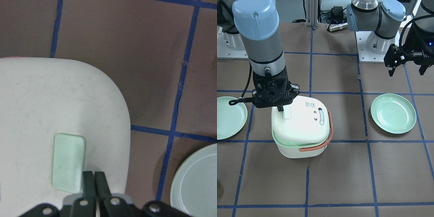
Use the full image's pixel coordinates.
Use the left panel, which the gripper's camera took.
### How far is the pale green rectangular button @ <68, 162> in front of your fingers, counting only the direction they point? Tell me briefly.
36 millimeters from the fingertips.

### If the end effector should aim straight at the pale green rectangular button @ <68, 162>, what in-plane move is needed? Reply in plain English.
21 millimeters to the left and 6 millimeters up in the end effector's frame.

